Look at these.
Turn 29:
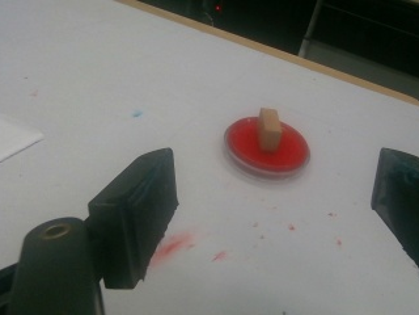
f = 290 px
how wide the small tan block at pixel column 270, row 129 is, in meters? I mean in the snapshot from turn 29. approx. 0.020 m
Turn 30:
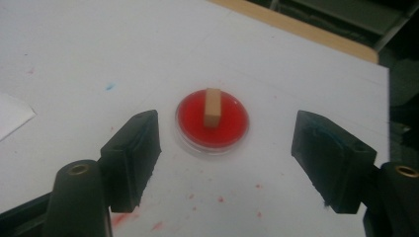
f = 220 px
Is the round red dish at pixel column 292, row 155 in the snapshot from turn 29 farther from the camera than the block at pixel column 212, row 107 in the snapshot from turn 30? yes
